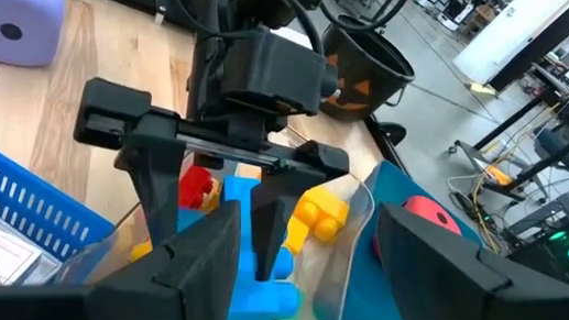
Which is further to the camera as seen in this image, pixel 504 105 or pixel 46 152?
pixel 504 105

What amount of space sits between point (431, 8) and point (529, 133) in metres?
2.873

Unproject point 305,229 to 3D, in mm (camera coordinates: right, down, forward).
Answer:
(22, 74, 382)

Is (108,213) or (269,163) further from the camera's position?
(108,213)

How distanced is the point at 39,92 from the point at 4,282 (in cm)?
23.3

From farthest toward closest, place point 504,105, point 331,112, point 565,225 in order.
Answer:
1. point 504,105
2. point 565,225
3. point 331,112

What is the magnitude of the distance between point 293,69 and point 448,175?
3.424 metres

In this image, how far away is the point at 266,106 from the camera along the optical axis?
207 millimetres

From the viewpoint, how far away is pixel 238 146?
0.757 feet

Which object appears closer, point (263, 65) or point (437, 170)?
point (263, 65)

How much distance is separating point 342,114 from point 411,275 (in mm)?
585

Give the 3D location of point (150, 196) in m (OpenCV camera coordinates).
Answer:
(-0.076, 0.020, 0.199)

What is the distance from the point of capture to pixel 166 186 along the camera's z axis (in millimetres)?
198

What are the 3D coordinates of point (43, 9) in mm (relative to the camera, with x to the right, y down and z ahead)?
(-226, -141, 324)

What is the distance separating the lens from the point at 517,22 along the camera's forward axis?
462.0 cm

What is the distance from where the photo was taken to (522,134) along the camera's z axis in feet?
12.150

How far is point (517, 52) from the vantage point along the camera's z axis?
465.5 centimetres

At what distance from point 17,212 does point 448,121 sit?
4585 mm

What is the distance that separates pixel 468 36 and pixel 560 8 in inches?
48.29

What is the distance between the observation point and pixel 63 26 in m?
0.437

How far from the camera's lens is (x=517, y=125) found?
371.1cm

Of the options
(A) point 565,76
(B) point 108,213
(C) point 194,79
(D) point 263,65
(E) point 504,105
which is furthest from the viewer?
(E) point 504,105

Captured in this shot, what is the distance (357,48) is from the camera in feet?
1.875
